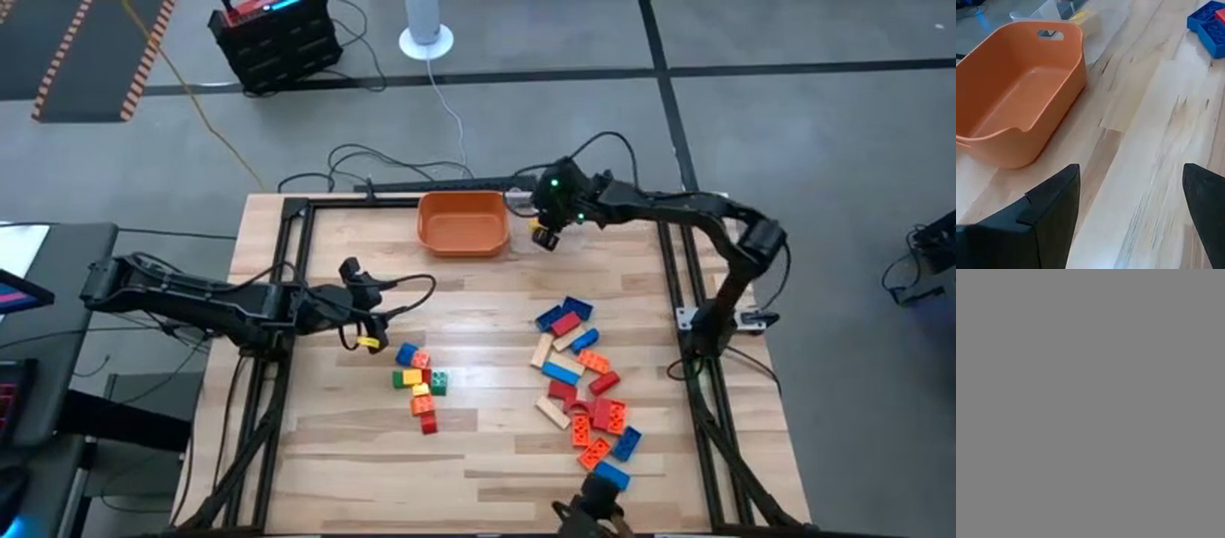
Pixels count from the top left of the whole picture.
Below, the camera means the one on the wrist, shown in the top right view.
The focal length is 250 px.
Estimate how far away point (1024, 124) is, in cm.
33.9
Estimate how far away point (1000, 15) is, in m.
2.60
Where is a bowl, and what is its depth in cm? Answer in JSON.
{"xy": [1006, 87], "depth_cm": 38.7}
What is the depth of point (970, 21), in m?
2.65
